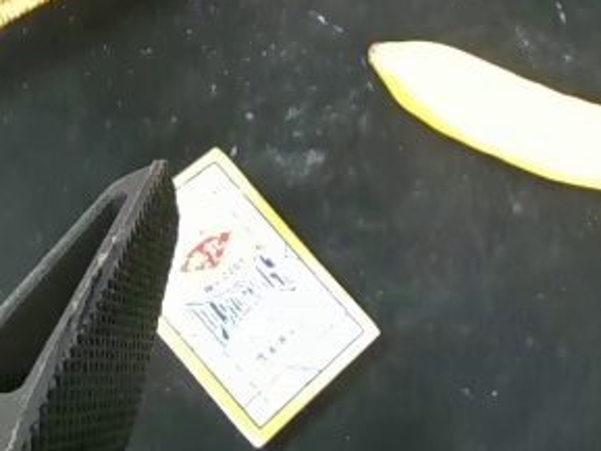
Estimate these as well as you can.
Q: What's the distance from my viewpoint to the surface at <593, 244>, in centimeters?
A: About 28.8 centimeters.
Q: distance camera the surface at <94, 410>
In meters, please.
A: That's 0.090 meters.
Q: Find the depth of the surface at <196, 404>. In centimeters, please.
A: Its depth is about 25.5 centimeters.
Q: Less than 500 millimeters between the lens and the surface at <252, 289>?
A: yes
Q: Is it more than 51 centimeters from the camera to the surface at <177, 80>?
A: no
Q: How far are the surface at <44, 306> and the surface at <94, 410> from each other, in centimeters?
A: Roughly 1.5 centimeters.
